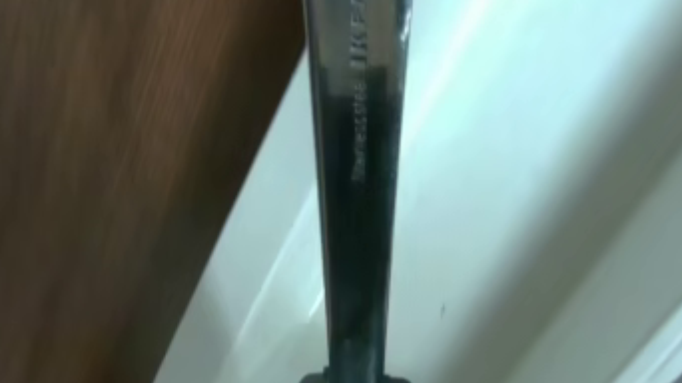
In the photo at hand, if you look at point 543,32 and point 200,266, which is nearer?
point 543,32

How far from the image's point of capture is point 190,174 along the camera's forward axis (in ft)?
0.845

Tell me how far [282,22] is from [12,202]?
165 mm

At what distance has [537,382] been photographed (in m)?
0.222

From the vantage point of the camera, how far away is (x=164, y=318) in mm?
287

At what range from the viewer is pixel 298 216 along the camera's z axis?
0.624ft

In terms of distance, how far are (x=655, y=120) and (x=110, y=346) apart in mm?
249

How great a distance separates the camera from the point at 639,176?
195 millimetres

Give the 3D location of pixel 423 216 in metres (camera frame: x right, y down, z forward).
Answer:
(0.029, 0.008, 0.225)

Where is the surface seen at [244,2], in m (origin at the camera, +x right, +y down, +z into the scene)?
(-0.034, -0.066, 0.226)

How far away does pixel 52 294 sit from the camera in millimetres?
309

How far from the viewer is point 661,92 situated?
0.185 m

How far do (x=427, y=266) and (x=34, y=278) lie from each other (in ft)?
0.637

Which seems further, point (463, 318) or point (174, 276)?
point (174, 276)

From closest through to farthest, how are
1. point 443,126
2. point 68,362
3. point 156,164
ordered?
point 443,126
point 156,164
point 68,362

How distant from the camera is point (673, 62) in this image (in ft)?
0.596

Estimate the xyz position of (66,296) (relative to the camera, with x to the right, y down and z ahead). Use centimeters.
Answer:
(-12.8, 4.9, 30.6)

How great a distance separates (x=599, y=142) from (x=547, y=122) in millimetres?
17

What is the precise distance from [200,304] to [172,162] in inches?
2.72

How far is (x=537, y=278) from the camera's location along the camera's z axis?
0.216m

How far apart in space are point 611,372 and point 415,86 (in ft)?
0.334

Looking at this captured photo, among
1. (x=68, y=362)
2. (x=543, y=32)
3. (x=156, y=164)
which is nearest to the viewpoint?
(x=543, y=32)
